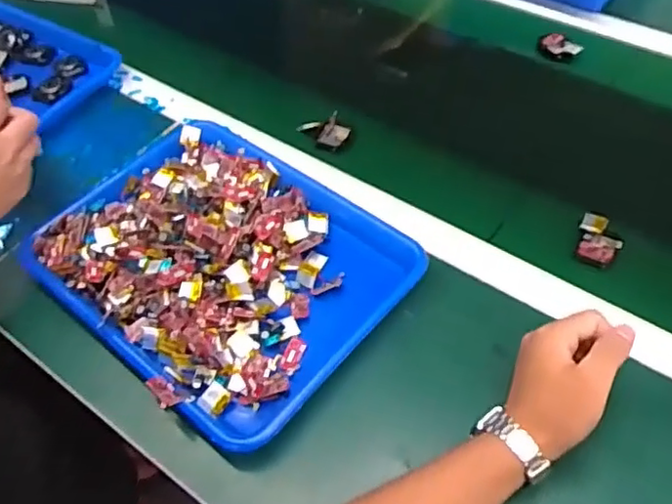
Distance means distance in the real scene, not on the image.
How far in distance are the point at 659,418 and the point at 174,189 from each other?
0.478 metres

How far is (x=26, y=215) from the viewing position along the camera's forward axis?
2.177ft

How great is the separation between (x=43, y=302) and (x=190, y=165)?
0.204 m

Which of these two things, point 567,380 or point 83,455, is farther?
point 83,455

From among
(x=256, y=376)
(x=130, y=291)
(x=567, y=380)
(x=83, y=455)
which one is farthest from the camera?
(x=83, y=455)

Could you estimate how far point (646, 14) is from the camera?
0.900m

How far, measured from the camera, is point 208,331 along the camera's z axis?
53.1cm

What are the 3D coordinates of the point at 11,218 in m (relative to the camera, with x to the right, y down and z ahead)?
(-0.330, -0.034, 0.648)

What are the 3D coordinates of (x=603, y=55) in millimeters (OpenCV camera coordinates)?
(327, -241, 758)

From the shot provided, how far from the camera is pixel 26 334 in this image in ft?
2.094

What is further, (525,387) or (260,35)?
(260,35)

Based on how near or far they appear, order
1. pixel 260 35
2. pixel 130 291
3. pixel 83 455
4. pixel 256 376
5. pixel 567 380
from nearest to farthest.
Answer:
pixel 567 380 → pixel 256 376 → pixel 130 291 → pixel 83 455 → pixel 260 35

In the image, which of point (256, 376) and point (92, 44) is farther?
point (92, 44)

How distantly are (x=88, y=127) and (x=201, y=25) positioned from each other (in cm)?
80.5

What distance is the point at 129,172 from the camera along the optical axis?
66.1 cm

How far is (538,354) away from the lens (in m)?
0.441

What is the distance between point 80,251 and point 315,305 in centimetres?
22.5

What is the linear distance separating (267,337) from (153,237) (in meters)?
0.149

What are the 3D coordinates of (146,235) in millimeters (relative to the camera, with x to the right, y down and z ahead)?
(-177, -15, 592)

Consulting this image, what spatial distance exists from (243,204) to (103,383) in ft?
0.860

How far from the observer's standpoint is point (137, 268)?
58.5cm

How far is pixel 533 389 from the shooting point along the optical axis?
0.432 m

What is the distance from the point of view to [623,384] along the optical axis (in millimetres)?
476
